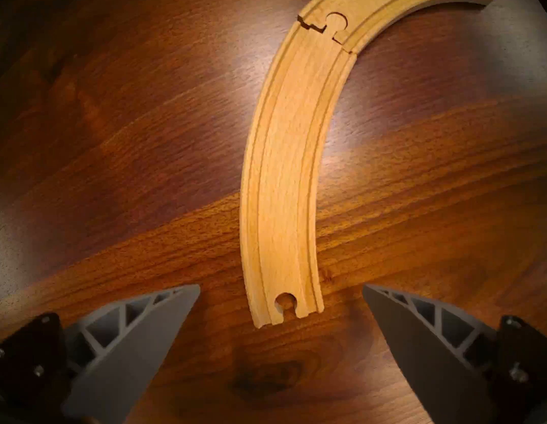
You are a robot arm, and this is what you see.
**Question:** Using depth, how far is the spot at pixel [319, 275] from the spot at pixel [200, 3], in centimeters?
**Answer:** Around 18.1 cm.

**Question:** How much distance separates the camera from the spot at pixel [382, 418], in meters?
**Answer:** Maybe 0.147 m.

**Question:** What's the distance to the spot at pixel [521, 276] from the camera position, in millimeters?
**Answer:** Around 143 mm.

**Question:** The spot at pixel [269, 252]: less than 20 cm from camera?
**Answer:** Yes

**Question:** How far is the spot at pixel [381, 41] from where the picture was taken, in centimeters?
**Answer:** That's 13.7 cm.

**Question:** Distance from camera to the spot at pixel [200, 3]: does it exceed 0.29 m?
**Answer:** No

